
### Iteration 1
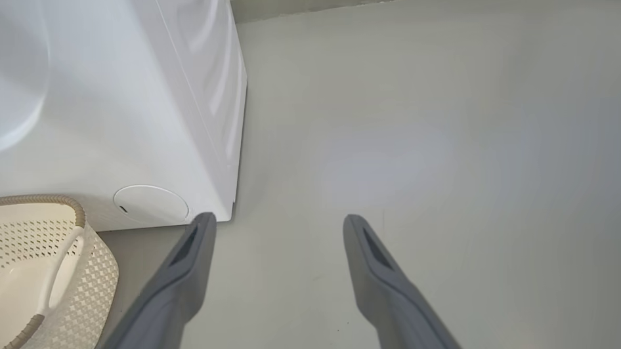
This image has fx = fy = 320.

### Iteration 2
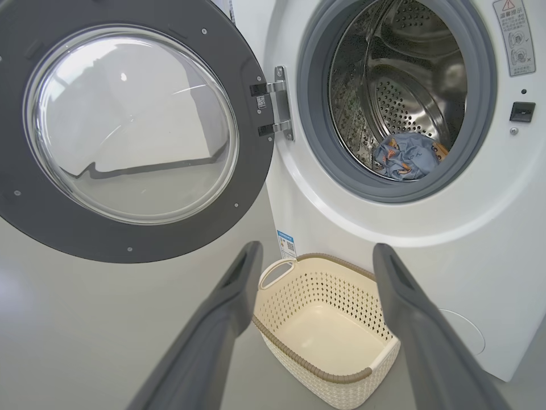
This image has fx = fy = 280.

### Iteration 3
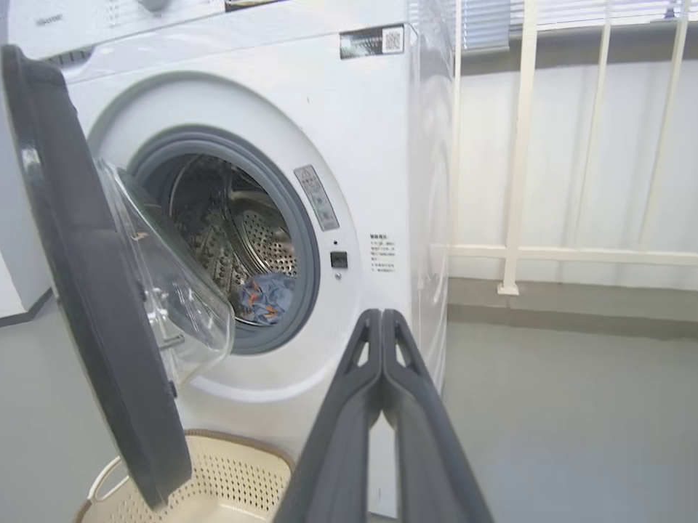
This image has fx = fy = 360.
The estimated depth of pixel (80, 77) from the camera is 19 in.
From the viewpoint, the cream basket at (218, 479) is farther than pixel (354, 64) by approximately 11 in.
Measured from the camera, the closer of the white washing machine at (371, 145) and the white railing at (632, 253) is the white washing machine.
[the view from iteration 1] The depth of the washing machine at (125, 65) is 11 in.
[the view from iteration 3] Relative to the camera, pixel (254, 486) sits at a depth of 24 in.
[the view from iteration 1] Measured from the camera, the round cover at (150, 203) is 17 in away.
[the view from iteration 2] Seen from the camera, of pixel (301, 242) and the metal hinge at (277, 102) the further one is pixel (301, 242).
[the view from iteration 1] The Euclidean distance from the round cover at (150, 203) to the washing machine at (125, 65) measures 9 in.
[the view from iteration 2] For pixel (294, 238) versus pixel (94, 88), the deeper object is pixel (294, 238).
